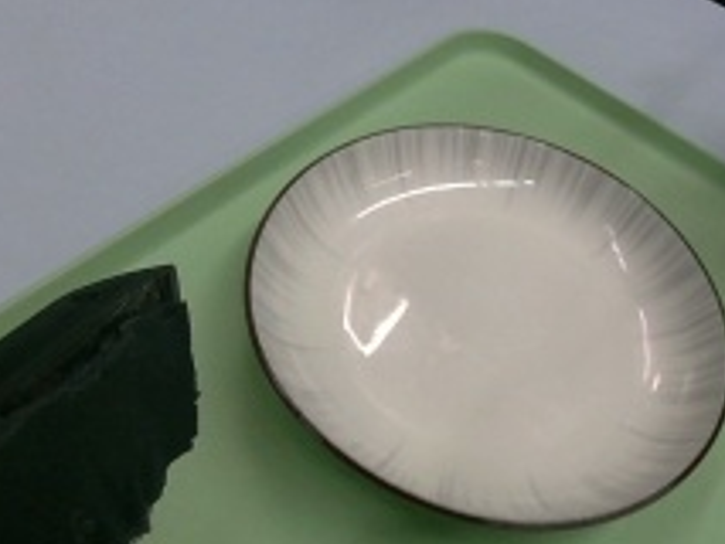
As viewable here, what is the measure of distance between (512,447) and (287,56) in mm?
241

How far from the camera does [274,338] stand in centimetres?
25.5

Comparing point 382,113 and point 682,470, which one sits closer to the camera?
point 682,470

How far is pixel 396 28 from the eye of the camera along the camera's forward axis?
16.73 inches

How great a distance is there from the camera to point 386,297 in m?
0.291

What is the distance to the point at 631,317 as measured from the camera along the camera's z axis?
0.298 m

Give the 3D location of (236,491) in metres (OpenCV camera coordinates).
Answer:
(-0.039, 0.070, 0.245)

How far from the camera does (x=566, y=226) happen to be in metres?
0.321

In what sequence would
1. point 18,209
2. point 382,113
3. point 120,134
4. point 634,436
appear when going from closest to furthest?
point 634,436 → point 18,209 → point 120,134 → point 382,113

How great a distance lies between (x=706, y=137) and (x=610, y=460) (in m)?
0.237

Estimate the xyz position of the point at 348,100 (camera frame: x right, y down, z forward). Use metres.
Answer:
(-0.005, -0.082, 0.357)

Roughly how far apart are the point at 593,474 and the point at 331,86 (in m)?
0.235

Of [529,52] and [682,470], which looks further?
[529,52]

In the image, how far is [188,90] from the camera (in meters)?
0.367

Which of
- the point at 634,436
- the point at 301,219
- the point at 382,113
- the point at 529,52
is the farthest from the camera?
the point at 529,52

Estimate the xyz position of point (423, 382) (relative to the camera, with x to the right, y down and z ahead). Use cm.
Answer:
(2.3, 4.0, 27.0)

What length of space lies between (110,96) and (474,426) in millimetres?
225

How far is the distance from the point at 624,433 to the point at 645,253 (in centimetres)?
8.5

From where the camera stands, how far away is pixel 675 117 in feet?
1.346

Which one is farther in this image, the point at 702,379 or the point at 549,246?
the point at 549,246

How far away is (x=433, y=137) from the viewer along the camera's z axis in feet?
1.053

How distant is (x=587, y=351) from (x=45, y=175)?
0.231 metres

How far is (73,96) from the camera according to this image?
353 millimetres
